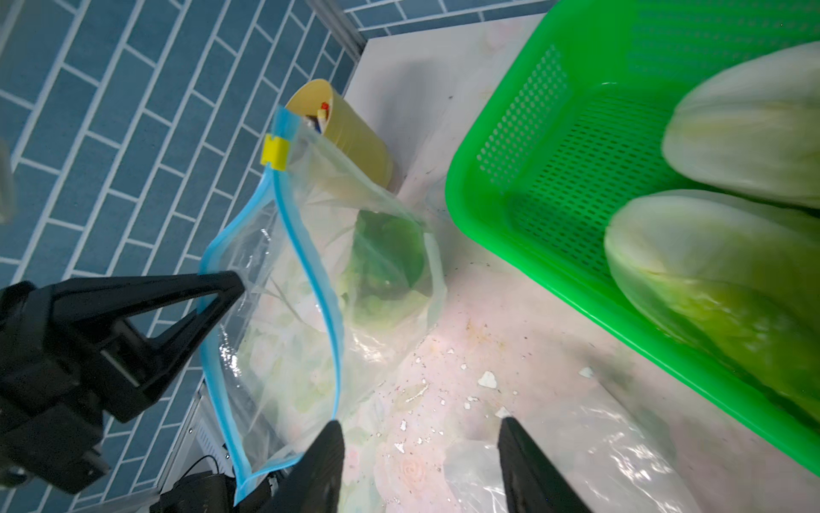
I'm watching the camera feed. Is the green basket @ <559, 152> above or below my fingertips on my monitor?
The green basket @ <559, 152> appears above the fingertips in the image.
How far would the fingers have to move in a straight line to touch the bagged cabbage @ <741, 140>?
Straight-line range from the fingertips to the bagged cabbage @ <741, 140>: 29.4 centimetres.
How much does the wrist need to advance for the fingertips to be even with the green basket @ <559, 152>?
For the fingertips to be even with the green basket @ <559, 152>, the arm must advance 30.4 centimetres.
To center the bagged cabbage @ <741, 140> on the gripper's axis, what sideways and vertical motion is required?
To line the gripper up with the bagged cabbage @ <741, 140> in its own frame, it should move 23.4 centimetres to the right and 7.1 centimetres up.
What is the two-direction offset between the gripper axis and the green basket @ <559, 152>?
The sideways and vertical offset from the gripper's axis to the green basket @ <559, 152> is 17.1 centimetres to the right and 4.7 centimetres up.
